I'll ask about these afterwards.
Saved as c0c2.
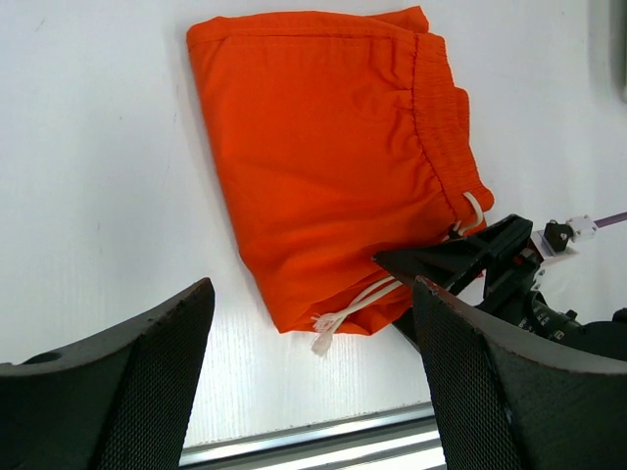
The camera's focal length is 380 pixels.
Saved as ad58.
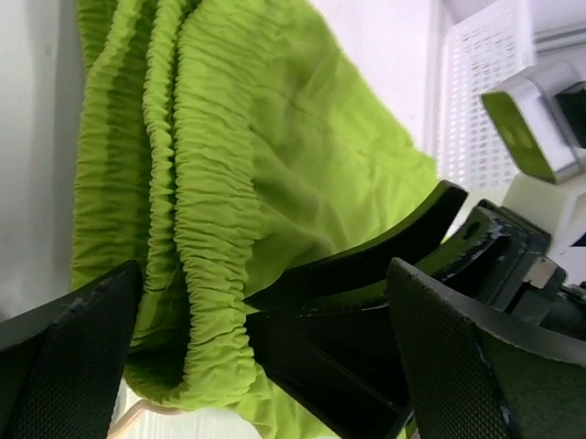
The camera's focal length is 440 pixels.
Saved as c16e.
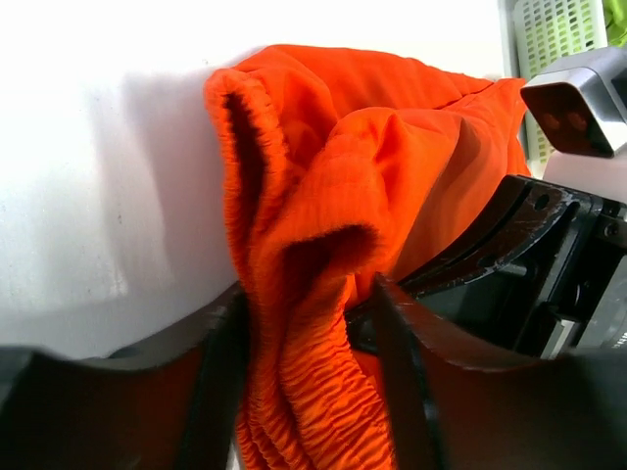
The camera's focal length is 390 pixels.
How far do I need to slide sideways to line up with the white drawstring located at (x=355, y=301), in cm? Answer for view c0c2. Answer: right 4.4
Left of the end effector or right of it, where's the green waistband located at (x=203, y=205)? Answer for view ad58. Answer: left
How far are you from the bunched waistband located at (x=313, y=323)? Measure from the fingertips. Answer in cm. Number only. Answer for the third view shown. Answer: 2.1
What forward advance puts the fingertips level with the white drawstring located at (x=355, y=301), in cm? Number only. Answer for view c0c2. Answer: 10.4
